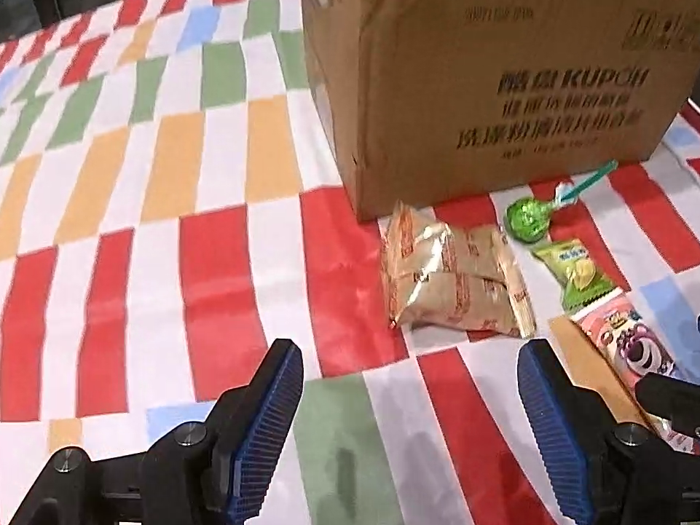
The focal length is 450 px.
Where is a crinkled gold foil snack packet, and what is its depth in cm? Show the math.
Pixel: (452, 282)
Endpoints: (455, 330), (465, 229)
Apparent span = √((465 − 455)² + (330 − 229)²) = 101 px
True span ≈ 4.7 cm
Distance from the camera = focal length × true span / apparent span = 450 × 4.7 / 101 = 20.9 cm
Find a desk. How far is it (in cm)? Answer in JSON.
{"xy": [52, 191], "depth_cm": 25.4}
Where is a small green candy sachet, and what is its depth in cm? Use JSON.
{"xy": [576, 274], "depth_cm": 22.7}
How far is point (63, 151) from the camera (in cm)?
28.0
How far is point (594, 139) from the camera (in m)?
0.263
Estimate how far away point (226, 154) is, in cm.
28.4
